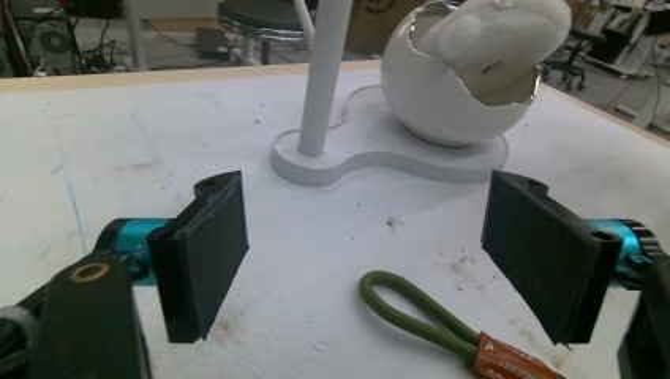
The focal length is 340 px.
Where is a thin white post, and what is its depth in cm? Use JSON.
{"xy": [326, 60], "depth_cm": 21.8}
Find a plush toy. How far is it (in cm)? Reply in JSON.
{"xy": [496, 35], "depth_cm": 23.4}
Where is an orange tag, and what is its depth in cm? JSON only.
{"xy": [503, 362], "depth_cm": 15.8}
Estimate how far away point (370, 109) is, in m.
0.344
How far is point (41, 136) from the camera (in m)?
0.236
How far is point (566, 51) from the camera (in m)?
3.425
